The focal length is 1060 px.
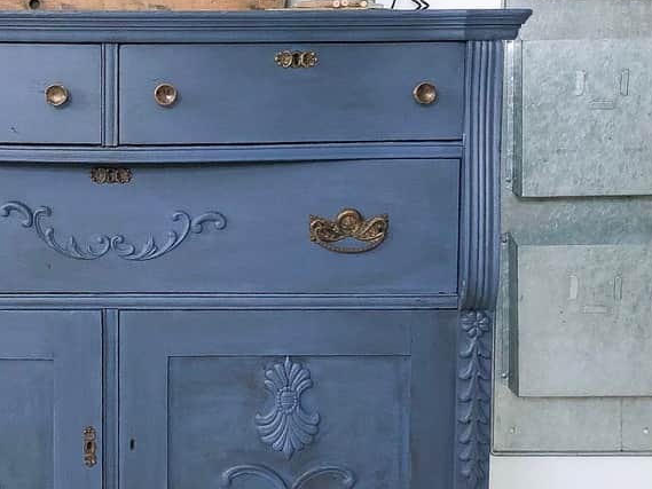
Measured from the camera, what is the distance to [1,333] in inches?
63.7

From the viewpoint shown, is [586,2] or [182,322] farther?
[586,2]

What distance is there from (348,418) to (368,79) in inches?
21.3

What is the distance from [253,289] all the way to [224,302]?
0.05 meters

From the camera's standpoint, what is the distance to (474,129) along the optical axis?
1.70 m

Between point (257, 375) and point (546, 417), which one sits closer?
point (257, 375)

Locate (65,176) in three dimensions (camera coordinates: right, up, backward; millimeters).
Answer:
(-402, 104, -1607)

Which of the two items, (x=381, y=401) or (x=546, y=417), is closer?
(x=381, y=401)

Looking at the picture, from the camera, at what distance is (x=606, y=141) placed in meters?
2.29

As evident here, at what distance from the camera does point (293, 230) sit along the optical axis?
1680mm

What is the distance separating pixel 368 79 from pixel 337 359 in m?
0.44

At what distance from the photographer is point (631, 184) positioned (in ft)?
7.60

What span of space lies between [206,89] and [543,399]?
1.13 m

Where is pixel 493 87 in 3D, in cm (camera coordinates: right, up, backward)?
(25, 24, -169)

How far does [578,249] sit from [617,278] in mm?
107

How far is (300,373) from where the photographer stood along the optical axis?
5.61 ft

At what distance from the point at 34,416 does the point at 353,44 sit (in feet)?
2.52

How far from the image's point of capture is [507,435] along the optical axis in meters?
2.35

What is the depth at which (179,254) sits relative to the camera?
165 centimetres

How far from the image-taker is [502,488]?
93.8 inches

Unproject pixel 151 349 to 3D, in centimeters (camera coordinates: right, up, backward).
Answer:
(-27, -17, -166)
